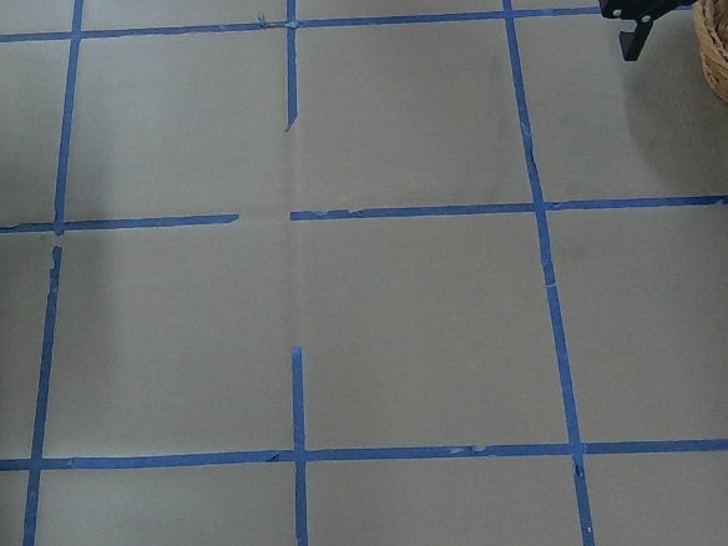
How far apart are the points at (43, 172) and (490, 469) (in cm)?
53.5
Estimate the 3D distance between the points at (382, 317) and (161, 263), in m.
0.225
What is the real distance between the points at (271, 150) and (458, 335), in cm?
27.1
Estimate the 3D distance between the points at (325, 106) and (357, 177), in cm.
9.2
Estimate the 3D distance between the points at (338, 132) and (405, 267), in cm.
16.6
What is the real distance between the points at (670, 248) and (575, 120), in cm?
16.3
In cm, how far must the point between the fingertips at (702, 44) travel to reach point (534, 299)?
34.6
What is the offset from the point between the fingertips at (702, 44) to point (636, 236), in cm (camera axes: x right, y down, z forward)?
9.0, 12.1, 31.7
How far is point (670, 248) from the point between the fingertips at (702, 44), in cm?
35.7
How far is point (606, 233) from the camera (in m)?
0.859
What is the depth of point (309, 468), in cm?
77.8
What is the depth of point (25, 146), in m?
0.939
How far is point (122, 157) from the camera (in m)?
0.924
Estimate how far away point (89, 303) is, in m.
0.860
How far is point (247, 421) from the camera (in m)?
0.799
